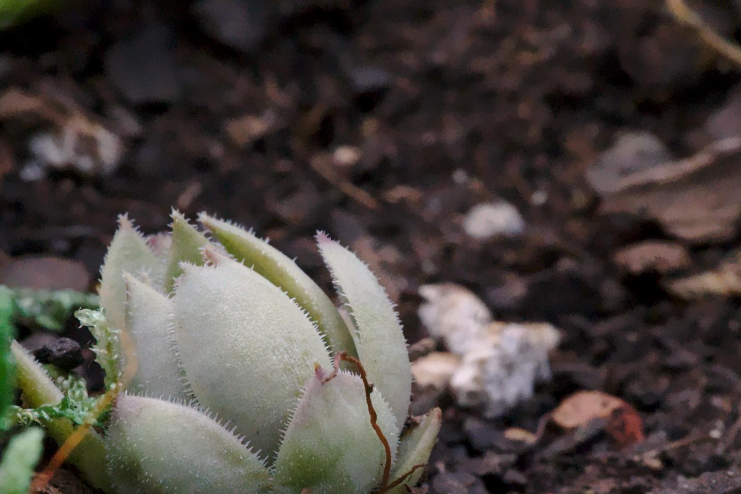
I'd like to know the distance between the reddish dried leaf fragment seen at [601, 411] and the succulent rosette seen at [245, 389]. Approximately 3.9 cm
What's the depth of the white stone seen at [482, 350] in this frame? Approximately 12.4 cm
